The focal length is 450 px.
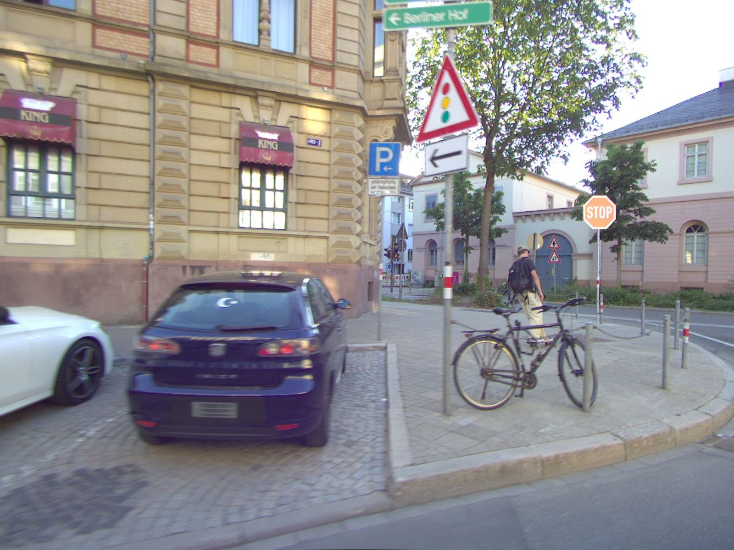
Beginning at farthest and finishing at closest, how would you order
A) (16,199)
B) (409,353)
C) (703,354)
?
1. (16,199)
2. (703,354)
3. (409,353)

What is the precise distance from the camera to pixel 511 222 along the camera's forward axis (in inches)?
1299

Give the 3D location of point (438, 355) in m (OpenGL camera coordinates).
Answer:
(1.06, -1.15, -6.67)

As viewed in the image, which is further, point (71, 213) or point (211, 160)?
point (211, 160)

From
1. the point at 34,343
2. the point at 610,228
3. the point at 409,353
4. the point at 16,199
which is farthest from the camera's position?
the point at 610,228

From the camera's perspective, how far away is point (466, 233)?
2925cm

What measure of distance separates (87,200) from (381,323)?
640cm

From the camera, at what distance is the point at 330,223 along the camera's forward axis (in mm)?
10966

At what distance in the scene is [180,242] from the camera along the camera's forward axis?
9.63 metres

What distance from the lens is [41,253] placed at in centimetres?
873

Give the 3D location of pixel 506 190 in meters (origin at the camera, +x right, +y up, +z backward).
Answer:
(10.14, 5.92, -33.11)

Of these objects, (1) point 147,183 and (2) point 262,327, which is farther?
(1) point 147,183

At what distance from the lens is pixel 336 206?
35.9 ft

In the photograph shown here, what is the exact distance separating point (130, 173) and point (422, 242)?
30705 mm

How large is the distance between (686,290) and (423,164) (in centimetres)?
2293

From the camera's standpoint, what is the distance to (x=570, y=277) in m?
30.3

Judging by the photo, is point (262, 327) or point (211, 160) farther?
point (211, 160)

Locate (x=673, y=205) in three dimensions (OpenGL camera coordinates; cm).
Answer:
(1746, 383, -2596)

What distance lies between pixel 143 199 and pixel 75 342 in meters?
5.51

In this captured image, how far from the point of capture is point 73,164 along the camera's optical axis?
8899 millimetres

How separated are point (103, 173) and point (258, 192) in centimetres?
311

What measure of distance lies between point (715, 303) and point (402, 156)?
67.9 feet

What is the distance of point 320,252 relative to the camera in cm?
1101
